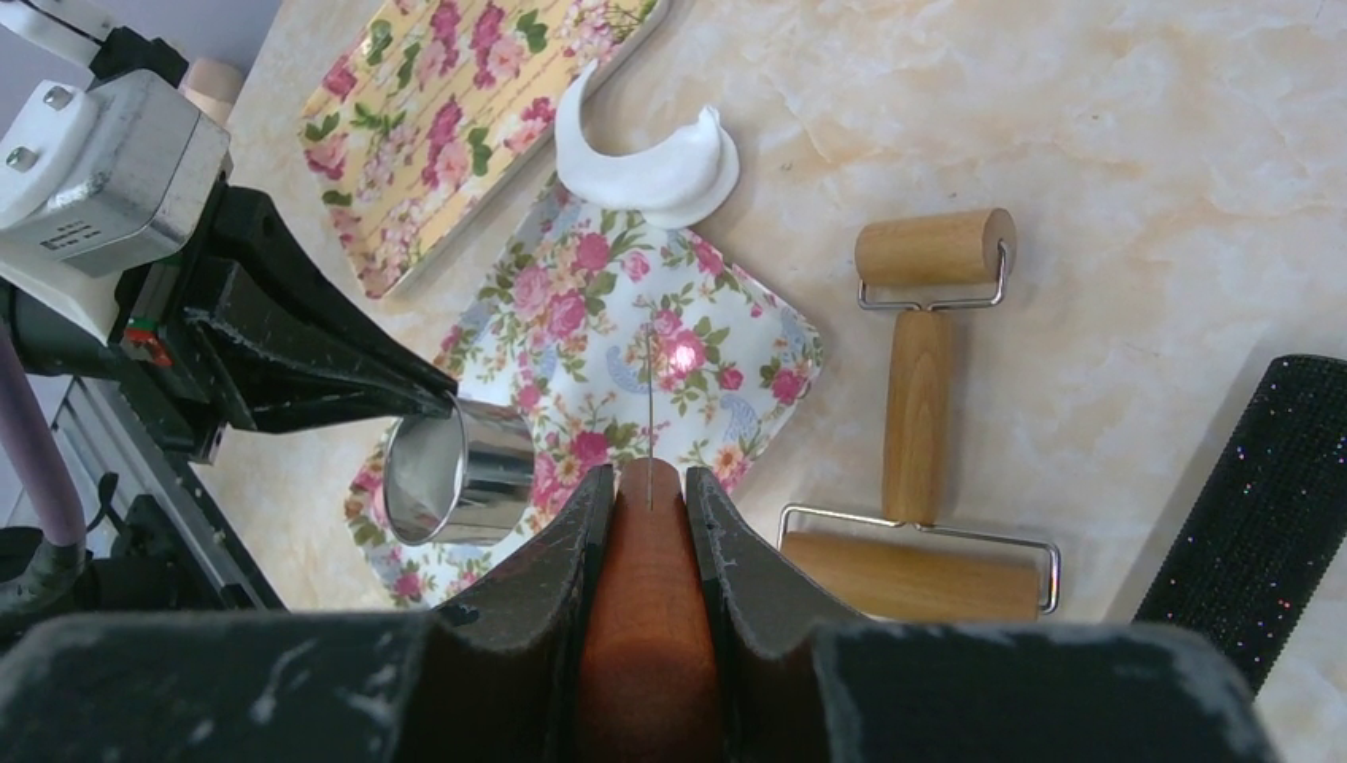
Question: Give me a length estimate for the brown wooden handle near <923, 329>. (Unit: centimeters) A rough figure will do. Reply in plain English.
Answer: That's around 9 centimetres.

